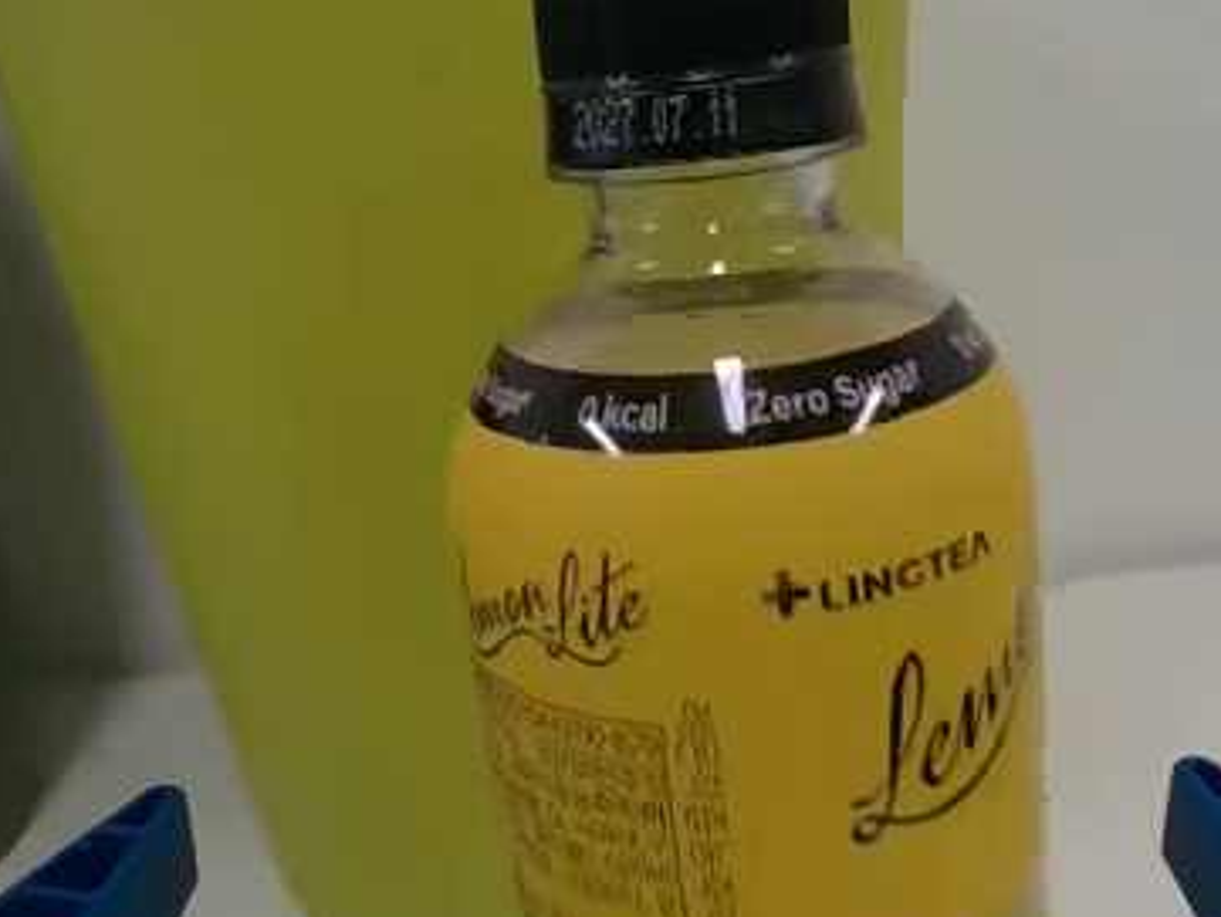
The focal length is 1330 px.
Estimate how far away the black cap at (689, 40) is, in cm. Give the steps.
Physical size: about 3.0 cm
Edge pixels: (539, 56), (848, 25)
Apparent size = sqrt((848 - 539)^2 + (56 - 25)^2) = 311 px
Distance from the camera = focal length * physical size / apparent size = 1330 * 3.0 / 311 = 12.8 cm
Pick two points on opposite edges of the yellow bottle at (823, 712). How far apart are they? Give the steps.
Physical size: about 5.7 cm
Edge pixels: (484, 728), (1038, 703)
Apparent size = sqrt((1038 - 484)^2 + (728 - 703)^2) = 555 px
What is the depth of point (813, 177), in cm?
12.7
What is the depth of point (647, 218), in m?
0.126
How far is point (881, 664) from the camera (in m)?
0.119
